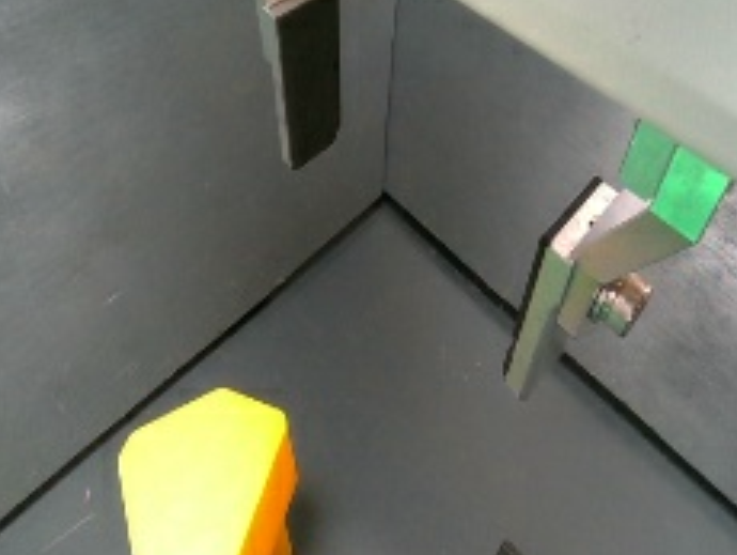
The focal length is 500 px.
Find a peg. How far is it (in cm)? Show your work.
Pixel: (206, 505)
Edges: (126, 522), (286, 522)
Size in the image = 286 - 126 = 160 px
Real size ≈ 6.5 cm
Depth = focal length × real size / size in the image = 500 × 6.5 / 160 = 20.3 cm
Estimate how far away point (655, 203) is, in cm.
9.0
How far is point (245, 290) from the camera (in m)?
0.352
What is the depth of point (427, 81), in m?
0.391
